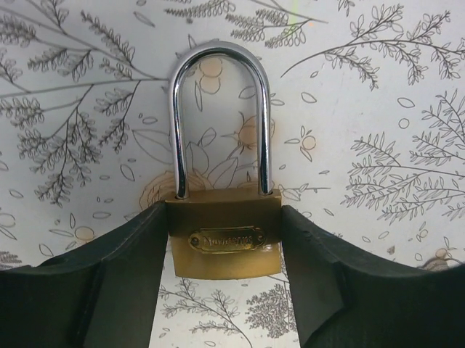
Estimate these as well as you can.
The maximum extent of the padlock is roughly 0.117 metres.
The estimated depth of the padlock from the camera is 0.143 metres.
Width-wise, the padlock comes in at 0.048 metres.
The steel shackle appears at a camera distance of 0.127 metres.
distance from the padlock at pixel (225,237) to the steel shackle at pixel (233,51) is roughly 0.088 metres
